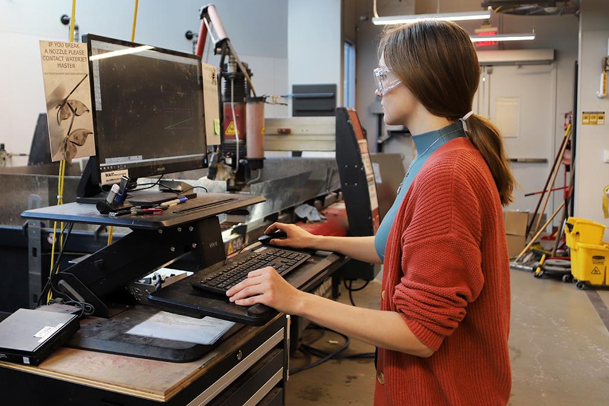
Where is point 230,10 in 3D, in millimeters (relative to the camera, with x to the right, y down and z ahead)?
(-939, -2429, 7086)

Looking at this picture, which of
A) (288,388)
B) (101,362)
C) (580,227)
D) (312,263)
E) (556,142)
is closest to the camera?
(101,362)

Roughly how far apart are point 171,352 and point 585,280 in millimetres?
4510

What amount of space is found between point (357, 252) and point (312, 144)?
176 cm

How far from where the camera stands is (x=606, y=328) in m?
3.81

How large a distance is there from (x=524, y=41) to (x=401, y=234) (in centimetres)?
734

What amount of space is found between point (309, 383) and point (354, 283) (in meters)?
1.89

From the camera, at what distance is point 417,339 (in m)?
1.00

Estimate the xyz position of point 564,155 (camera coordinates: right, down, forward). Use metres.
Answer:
(2.95, -0.54, 6.46)

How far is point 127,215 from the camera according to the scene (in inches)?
47.1

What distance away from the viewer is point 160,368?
1.06 m

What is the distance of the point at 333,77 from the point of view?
666cm

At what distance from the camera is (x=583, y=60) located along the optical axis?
17.3ft

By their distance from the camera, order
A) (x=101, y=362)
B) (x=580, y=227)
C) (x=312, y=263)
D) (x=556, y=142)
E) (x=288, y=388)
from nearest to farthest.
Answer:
(x=101, y=362), (x=312, y=263), (x=288, y=388), (x=580, y=227), (x=556, y=142)

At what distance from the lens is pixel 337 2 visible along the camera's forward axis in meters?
6.62

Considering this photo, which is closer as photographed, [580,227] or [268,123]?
[268,123]

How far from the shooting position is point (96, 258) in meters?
1.31

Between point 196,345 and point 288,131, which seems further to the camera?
point 288,131

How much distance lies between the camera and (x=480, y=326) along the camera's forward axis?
1.05 m

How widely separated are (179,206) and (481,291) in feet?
2.29

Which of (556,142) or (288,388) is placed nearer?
(288,388)

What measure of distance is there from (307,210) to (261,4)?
4867 millimetres

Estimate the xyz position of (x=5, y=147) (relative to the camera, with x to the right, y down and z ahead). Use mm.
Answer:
(-2862, -529, 5315)
